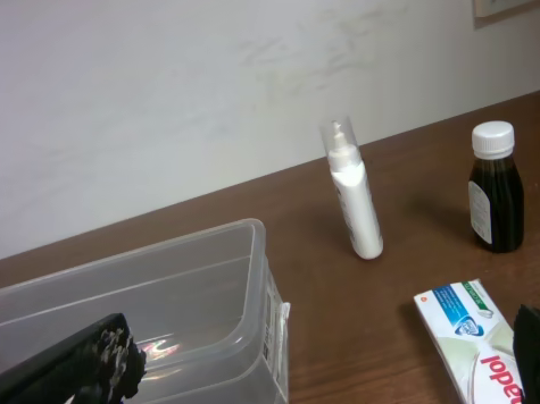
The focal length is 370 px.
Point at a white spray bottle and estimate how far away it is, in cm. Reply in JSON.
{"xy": [339, 139], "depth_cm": 33.0}
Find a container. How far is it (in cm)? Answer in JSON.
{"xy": [190, 288], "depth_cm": 33.7}
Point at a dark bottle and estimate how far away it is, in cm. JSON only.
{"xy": [496, 184], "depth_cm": 29.9}
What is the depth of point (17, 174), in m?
0.608
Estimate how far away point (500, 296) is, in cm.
29.0
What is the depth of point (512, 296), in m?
0.287
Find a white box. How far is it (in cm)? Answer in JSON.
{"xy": [467, 328], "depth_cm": 24.2}
